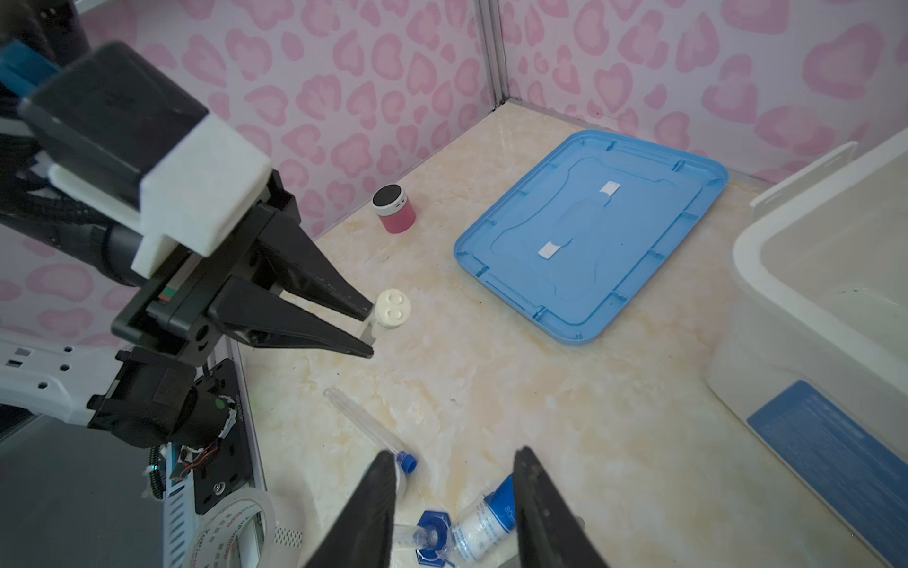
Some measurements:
With x increasing toward the image's left edge, which of the blue cap at <408, 462> or the blue lid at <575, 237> has the larger x?

the blue cap

If this photo were mirrored horizontally, which would appear on the right, the blue lid or the blue cap at <408, 462>?

the blue cap

Treated as a south-up map, would the blue lid lie to the south of the test tube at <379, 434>?

yes

When laying out callouts, which side of the test tube, right or left, is farther from the gripper?

left

Which side of the white bin at <808, 371> would you tap to send it away from the middle of the picture, left or right?

left

